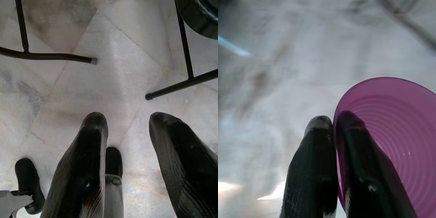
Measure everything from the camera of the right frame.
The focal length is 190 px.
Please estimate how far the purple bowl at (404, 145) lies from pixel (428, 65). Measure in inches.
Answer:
Roughly 31.7 in.
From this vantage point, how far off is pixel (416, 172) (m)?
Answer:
Estimated at 0.129 m.
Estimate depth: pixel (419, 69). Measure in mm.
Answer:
Its depth is about 822 mm.
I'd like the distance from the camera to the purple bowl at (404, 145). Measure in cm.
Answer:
13.9 cm, roughly.
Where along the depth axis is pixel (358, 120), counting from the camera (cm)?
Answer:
Estimated at 8.1 cm.
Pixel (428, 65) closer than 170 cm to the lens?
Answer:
Yep.
